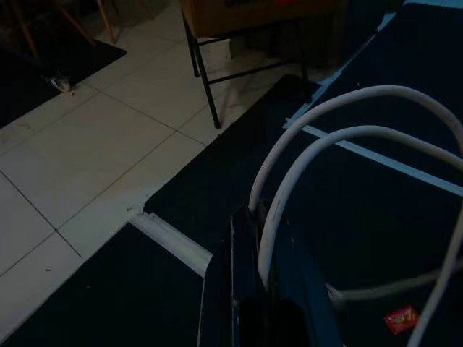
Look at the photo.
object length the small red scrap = 6.8 centimeters
